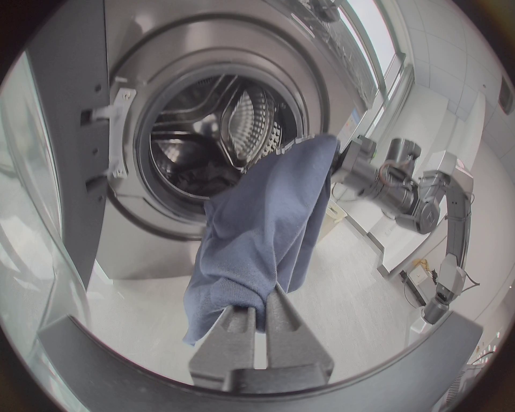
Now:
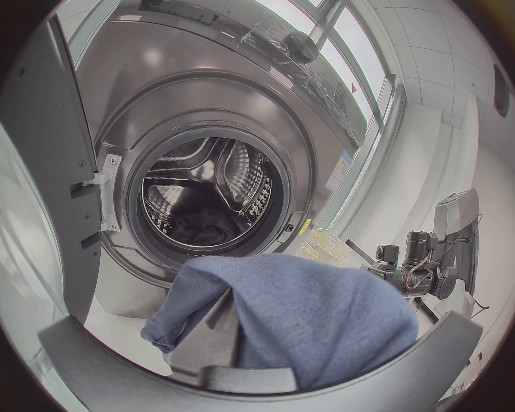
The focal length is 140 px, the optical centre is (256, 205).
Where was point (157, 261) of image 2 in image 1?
[166, 211]
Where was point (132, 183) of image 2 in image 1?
[144, 120]
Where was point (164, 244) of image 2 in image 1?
[172, 194]
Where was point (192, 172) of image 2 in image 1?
[197, 126]
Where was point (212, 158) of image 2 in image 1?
[217, 111]
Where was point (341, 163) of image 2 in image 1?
[350, 121]
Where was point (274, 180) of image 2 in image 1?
[285, 128]
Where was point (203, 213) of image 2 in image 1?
[209, 165]
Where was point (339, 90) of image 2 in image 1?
[355, 53]
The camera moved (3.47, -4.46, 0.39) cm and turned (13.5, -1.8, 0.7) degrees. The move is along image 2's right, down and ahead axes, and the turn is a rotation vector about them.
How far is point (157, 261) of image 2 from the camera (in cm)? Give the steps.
Match in image 1: (166, 211)
Lens distortion: too large to triangulate
Depth by eye: about 24.1 cm
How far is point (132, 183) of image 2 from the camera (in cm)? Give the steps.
Match in image 1: (144, 120)
Lens distortion: too large to triangulate
Depth by eye: about 15.9 cm
